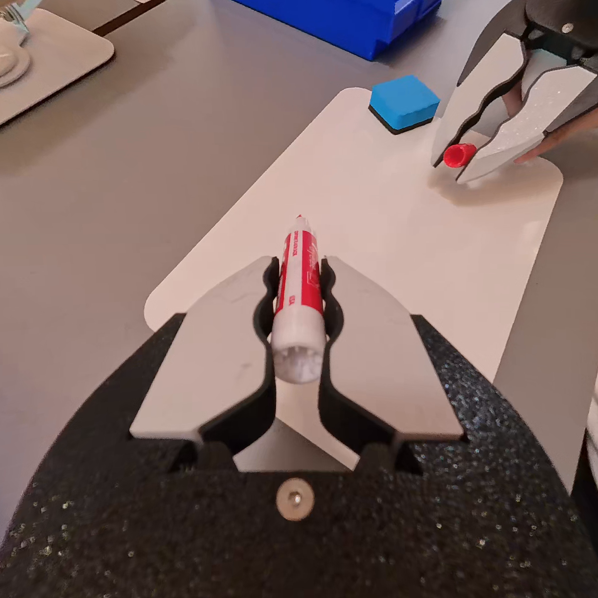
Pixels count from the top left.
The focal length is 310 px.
From the camera's point of view, is the whiteboard near (388, 236) or the stand near (7, 76) farther away?

the stand

Of the counter near (128, 196) and the marker near (298, 288), which one is farther from the camera?

the counter

What is the depth value of the spot at pixel (40, 412) (cm)?

~19.5 centimeters

The spot at pixel (379, 149) to the marker near (298, 288), how far (cm)?

~24.1 centimeters

Looking at this photo, is the spot at pixel (17, 383) farther from the camera than the spot at pixel (71, 9)?

no

For my depth test, please say which of the spot at pixel (378, 516) and the spot at pixel (379, 149) is the farther object.

the spot at pixel (379, 149)

